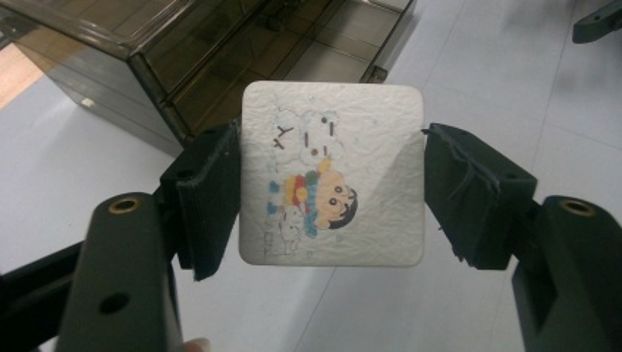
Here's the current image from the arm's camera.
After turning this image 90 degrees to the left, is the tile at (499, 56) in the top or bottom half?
top
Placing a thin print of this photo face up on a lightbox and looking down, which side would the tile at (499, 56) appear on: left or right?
right
